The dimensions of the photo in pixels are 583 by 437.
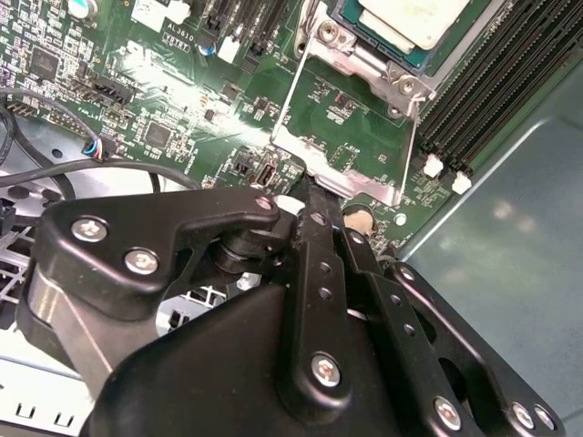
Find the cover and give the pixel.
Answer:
(297, 146)

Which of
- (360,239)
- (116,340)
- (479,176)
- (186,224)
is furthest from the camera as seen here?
(479,176)

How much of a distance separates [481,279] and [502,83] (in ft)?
0.318

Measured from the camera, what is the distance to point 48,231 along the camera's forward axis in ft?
0.214

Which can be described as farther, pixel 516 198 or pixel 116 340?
pixel 516 198

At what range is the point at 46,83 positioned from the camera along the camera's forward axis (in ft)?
0.569

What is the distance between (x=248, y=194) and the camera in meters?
0.116

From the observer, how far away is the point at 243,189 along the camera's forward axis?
118 mm

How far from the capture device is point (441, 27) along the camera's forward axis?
0.511ft

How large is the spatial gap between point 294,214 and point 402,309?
0.180 feet

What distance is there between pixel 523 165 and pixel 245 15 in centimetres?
15.3

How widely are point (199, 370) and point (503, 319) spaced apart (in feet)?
0.488

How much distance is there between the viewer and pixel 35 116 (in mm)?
183

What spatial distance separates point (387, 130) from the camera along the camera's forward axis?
191 millimetres

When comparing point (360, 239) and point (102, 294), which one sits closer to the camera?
point (102, 294)

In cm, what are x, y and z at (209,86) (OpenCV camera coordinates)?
(-3.9, -6.4, 17.6)

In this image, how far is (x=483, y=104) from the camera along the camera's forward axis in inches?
7.17

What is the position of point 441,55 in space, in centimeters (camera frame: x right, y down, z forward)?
(7.1, -7.6, 16.8)
